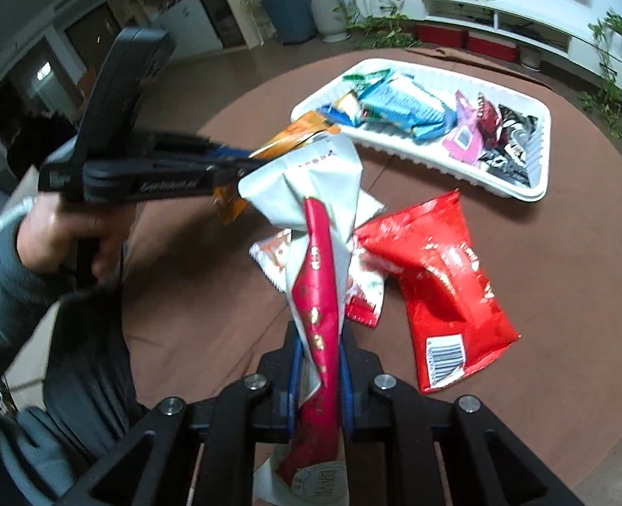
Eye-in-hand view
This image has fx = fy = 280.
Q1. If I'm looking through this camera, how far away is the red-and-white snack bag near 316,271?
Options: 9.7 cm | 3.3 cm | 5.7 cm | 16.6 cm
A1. 9.7 cm

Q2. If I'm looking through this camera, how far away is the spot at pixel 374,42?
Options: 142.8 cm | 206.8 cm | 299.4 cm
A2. 142.8 cm

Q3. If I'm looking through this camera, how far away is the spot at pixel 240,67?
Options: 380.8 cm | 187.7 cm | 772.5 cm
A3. 187.7 cm

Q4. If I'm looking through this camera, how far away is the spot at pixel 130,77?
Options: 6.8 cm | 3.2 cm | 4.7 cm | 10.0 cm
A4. 10.0 cm

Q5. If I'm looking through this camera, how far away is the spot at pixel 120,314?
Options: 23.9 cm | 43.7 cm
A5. 23.9 cm

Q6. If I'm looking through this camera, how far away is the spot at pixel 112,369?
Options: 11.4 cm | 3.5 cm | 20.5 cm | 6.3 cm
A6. 20.5 cm

